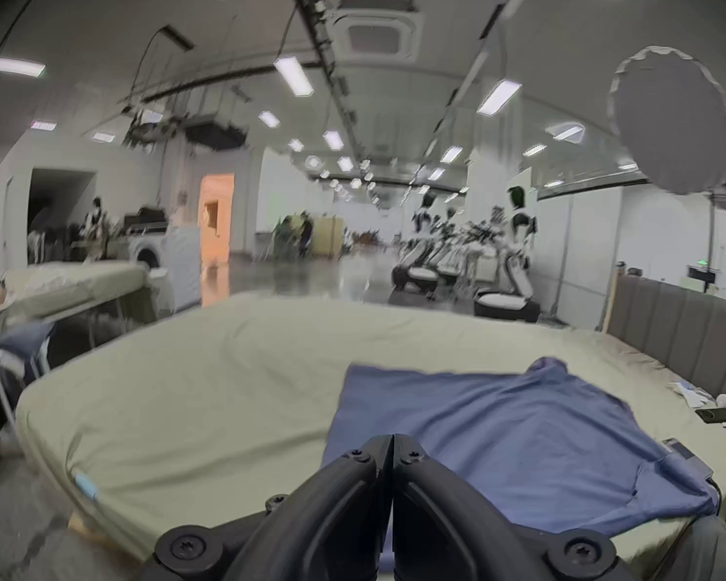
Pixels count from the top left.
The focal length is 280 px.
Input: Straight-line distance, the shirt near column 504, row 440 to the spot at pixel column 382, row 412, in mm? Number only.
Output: 211
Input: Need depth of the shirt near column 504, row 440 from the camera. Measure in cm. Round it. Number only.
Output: 36
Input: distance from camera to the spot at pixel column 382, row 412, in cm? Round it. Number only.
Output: 43
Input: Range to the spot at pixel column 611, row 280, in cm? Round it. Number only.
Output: 212
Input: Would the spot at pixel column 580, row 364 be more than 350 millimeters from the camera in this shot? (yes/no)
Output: yes
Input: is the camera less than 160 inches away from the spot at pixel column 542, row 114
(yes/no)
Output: no
